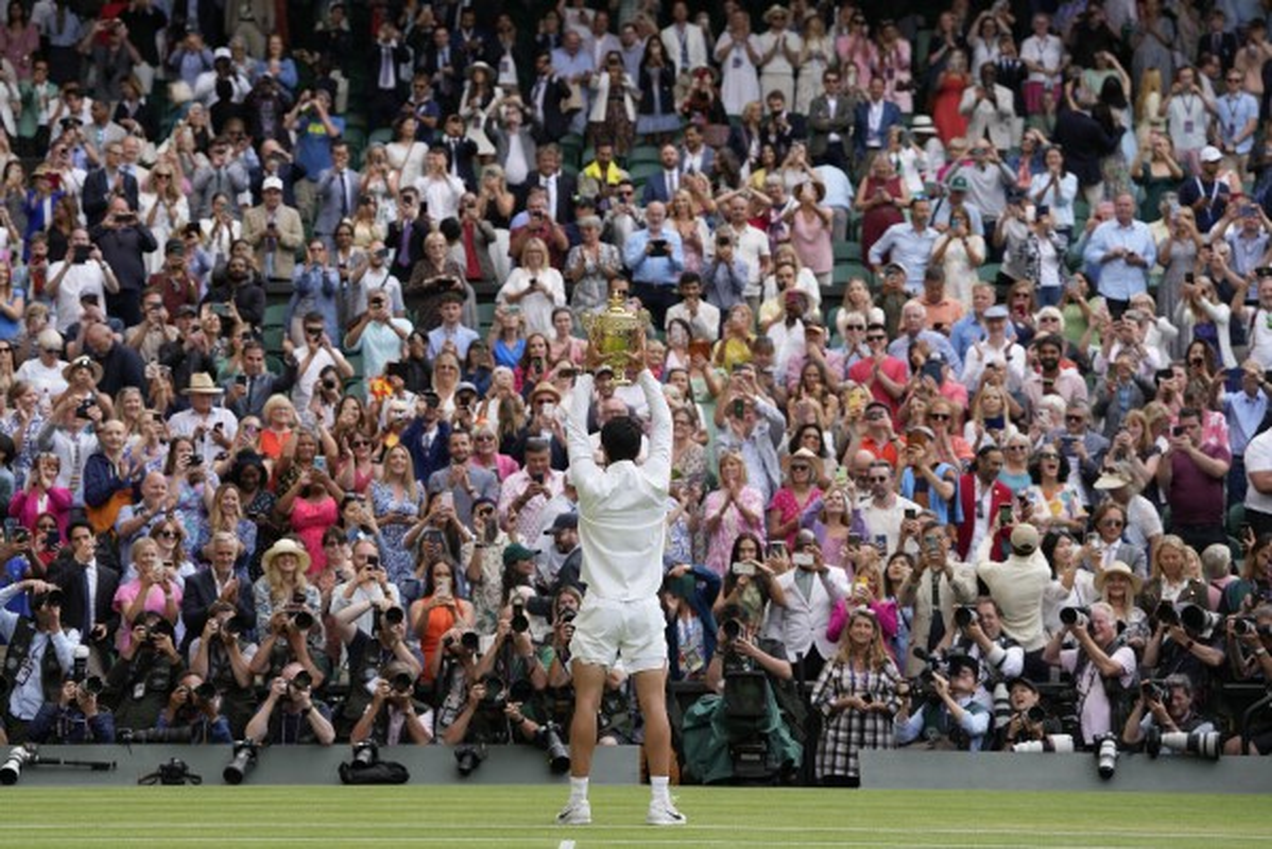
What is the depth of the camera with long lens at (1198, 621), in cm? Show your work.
Edges: (1179, 621), (1222, 621)
True size ~ 27.2 cm
Size in the image = 1222 - 1179 = 43 px
Focal length ~ 2910 px
Depth = focal length * true size / size in the image = 2910 * 27.2 / 43 = 1840.7 cm
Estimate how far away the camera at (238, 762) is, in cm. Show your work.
Edges: (250, 740), (231, 785)
True size ~ 29.7 cm
Size in the image = sqrt((250 - 231)**2 + (785 - 740)**2) = 49 px
Depth = focal length * true size / size in the image = 2910 * 29.7 / 49 = 1763.8 cm
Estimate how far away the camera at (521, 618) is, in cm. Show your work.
Edges: (520, 598), (520, 633)
True size ~ 22.1 cm
Size in the image = 633 - 598 = 35 px
Depth = focal length * true size / size in the image = 2910 * 22.1 / 35 = 1837.5 cm
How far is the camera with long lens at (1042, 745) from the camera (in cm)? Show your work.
Edges: (1012, 745), (1074, 745)
True size ~ 38.4 cm
Size in the image = 1074 - 1012 = 62 px
Depth = focal length * true size / size in the image = 2910 * 38.4 / 62 = 1802.3 cm
